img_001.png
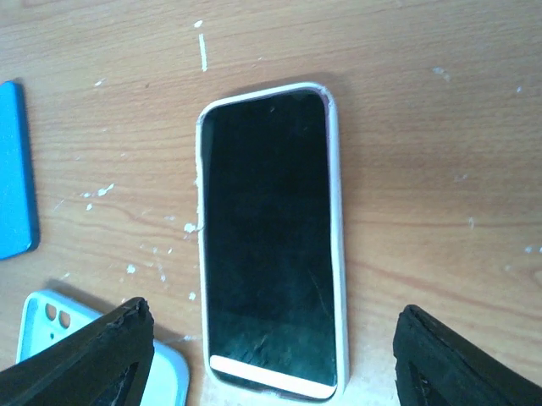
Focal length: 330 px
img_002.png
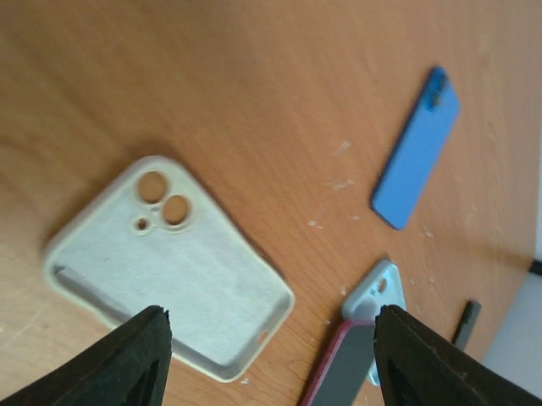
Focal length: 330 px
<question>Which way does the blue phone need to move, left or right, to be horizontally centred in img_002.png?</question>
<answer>left</answer>
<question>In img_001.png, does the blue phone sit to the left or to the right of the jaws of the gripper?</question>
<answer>left</answer>
